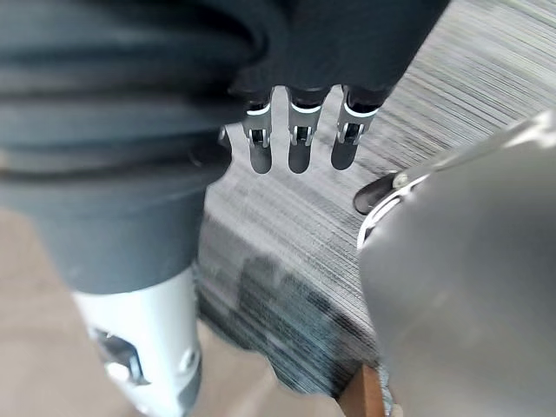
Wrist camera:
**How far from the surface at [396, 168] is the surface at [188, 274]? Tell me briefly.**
roughly 560 millimeters

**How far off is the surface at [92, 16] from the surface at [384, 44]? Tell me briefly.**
approx 59 millimeters

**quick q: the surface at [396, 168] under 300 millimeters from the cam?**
nope

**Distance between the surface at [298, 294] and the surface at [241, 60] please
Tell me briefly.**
About 584 millimeters apart.

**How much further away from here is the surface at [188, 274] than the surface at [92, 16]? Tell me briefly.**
Roughly 38 millimeters.

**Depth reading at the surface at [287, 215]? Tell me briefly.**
It's roughly 605 millimeters from the lens.

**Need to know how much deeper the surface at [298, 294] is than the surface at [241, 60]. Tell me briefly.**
Looks like 542 millimeters.

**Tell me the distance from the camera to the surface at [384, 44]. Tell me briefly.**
About 61 millimeters from the camera.

